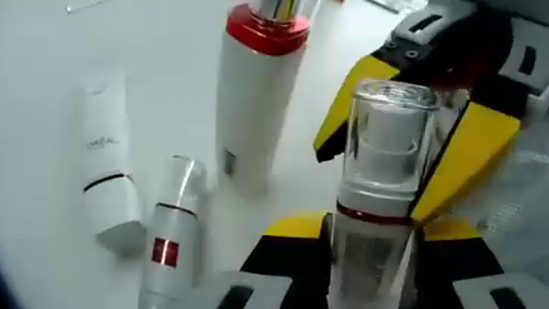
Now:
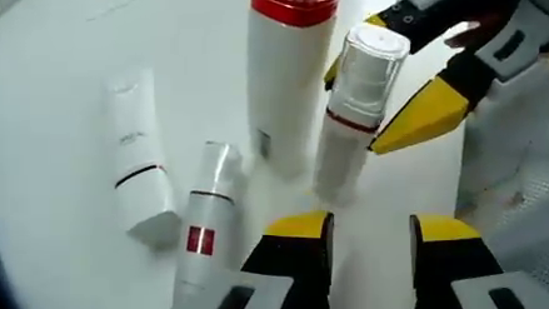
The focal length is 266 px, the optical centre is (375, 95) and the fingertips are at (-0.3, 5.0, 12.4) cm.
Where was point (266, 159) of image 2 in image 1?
[231, 177]
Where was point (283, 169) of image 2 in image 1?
[247, 188]
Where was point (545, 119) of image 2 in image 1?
[516, 149]
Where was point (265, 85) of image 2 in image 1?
[235, 107]
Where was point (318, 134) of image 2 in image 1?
[282, 159]
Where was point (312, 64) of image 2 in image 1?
[280, 91]
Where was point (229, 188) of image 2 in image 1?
[193, 203]
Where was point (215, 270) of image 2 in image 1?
[178, 281]
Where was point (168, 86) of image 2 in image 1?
[139, 94]
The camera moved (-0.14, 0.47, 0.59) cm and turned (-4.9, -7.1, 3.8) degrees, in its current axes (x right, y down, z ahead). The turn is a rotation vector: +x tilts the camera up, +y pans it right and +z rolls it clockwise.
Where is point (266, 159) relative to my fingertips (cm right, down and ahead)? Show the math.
In image 1: (231, 177)
Lens distortion: too large to triangulate
Depth ≈ 16.9 cm
Right of the camera ≈ -7.4 cm
Down from the camera ≈ 4.4 cm
From the fingertips = (right, down, depth) - fingertips = (-7.4, 4.4, 16.9) - (-0.3, 5.0, 12.4) = (-7.1, -0.6, 4.5) cm
Between the fingers? no
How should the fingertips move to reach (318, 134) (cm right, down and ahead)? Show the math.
In image 1: (282, 159)
Lens distortion: small
Corrected for the turn = (282, 159) rotated by (4.9, 7.1, -3.8) degrees = (322, 138)
Parallax in x = 322 - 318 = 4 px, too small to triangulate
Depth ≈ 22.1 cm
Right of the camera = (x - centre x) · depth / focal length = (318 - 375) · 22.1 / 266 = -4.7 cm
Down from the camera = (y - centre y) · depth / focal length = (134 - 95) · 22.1 / 266 = 3.2 cm
From the fingertips = (right, down, depth) - fingertips = (-4.7, 3.2, 22.1) - (-0.3, 5.0, 12.4) = (-4.4, -1.8, 9.7) cm
Between the fingers? no
